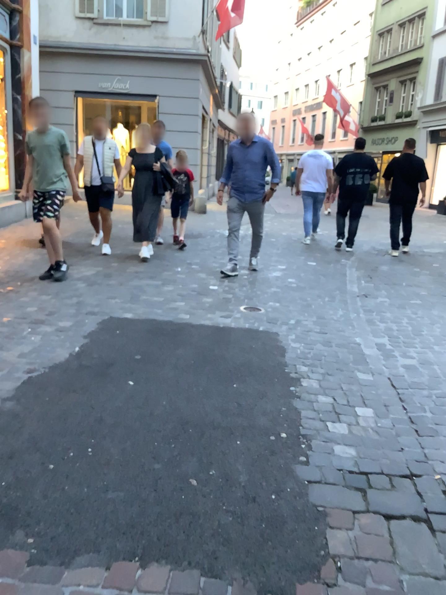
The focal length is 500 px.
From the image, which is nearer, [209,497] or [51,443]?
[209,497]

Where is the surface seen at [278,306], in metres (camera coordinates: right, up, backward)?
(0.49, -0.14, -4.32)

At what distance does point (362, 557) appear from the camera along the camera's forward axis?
5.17ft

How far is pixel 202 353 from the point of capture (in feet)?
10.4

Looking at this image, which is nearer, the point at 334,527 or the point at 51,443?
the point at 334,527

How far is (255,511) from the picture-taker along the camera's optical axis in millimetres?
1747

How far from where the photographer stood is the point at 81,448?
2031mm

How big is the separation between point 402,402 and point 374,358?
65 cm

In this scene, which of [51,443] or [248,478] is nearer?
[248,478]

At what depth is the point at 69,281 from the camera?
4.77m

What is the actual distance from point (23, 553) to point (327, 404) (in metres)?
1.61

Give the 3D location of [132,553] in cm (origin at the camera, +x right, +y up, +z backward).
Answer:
(-28, -81, -154)

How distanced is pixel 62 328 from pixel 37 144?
217 cm

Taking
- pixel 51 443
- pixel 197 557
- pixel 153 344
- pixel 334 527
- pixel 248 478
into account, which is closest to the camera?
pixel 197 557

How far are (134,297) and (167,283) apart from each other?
0.59 meters

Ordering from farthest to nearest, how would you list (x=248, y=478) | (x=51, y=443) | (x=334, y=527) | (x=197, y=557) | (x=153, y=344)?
(x=153, y=344), (x=51, y=443), (x=248, y=478), (x=334, y=527), (x=197, y=557)

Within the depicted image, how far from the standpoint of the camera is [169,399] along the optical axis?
2.51 meters

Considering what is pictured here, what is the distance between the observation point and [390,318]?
4.23 m

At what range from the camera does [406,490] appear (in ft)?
6.35

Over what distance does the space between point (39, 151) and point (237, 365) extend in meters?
3.07

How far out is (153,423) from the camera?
2.27 metres

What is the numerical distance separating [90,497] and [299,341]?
81.7 inches

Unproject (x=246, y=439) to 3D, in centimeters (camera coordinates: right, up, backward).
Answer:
(11, -65, -220)
